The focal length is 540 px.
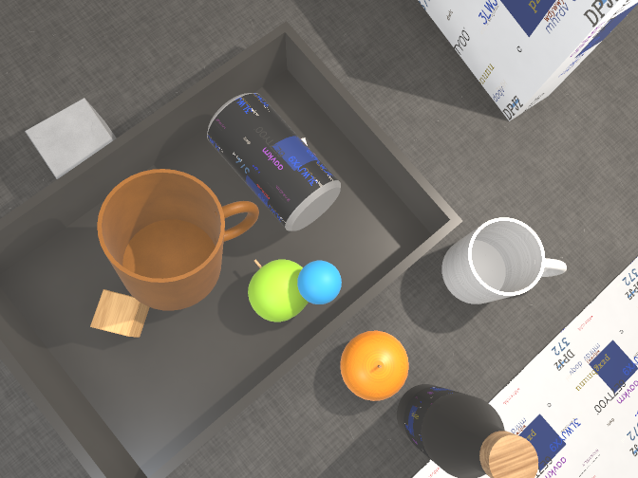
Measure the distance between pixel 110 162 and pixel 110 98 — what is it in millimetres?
114

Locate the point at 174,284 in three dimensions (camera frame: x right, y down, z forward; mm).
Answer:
(-109, 34, 420)

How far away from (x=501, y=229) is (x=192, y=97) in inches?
12.53

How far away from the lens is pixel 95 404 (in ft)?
1.733

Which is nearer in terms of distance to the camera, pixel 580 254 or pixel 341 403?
pixel 341 403

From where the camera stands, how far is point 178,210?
51.4 centimetres

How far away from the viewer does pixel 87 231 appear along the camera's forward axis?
56.0 cm

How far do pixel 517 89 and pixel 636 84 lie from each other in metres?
0.180

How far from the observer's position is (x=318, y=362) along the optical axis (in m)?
0.544

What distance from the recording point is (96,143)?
20.59 inches

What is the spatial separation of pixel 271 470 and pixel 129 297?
212 mm

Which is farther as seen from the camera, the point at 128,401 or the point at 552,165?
the point at 552,165

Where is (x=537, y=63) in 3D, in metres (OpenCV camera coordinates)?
(0.209, -0.168, 0.503)

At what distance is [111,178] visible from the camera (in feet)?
1.775

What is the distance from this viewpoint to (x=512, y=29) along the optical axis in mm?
509

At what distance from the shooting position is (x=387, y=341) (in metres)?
0.498

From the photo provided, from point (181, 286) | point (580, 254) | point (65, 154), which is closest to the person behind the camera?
point (181, 286)

